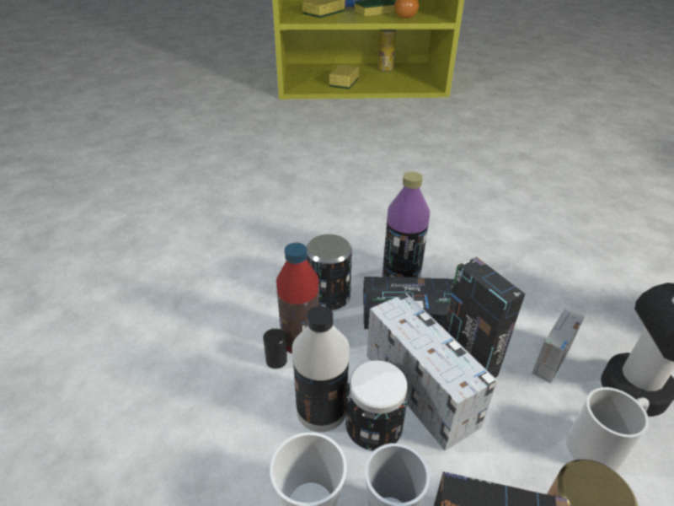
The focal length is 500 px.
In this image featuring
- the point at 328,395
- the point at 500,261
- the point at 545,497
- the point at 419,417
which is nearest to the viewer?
the point at 545,497

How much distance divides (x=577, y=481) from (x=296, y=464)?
296 mm

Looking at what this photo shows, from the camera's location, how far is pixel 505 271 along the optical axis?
0.914 metres

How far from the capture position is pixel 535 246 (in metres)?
0.973

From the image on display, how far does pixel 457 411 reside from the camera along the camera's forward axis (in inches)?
22.96

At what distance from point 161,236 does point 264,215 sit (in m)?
0.209

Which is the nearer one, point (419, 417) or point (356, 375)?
point (356, 375)

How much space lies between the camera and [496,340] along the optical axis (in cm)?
65.5

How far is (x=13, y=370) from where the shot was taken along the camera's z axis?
2.389 feet

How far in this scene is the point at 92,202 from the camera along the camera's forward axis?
1.081 meters

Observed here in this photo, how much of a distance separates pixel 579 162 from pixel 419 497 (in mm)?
1030

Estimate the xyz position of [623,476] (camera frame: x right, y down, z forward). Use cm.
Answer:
(35.2, 27.4, 61.1)

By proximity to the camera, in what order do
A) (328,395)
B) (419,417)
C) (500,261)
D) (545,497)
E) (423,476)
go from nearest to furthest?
(545,497) → (423,476) → (328,395) → (419,417) → (500,261)

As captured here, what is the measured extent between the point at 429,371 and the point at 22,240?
83.1 centimetres

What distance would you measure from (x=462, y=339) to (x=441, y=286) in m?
0.130

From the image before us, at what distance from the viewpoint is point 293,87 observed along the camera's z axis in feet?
5.224

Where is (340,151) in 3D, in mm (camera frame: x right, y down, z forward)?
(10, -261, 1281)

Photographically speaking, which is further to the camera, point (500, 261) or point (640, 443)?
point (500, 261)

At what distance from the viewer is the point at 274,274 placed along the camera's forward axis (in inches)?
35.47

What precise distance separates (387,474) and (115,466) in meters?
0.334

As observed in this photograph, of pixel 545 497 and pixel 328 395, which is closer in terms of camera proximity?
pixel 545 497

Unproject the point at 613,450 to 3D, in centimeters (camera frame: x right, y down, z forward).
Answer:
(32.3, 23.0, 58.1)

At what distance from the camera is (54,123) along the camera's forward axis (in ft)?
4.585
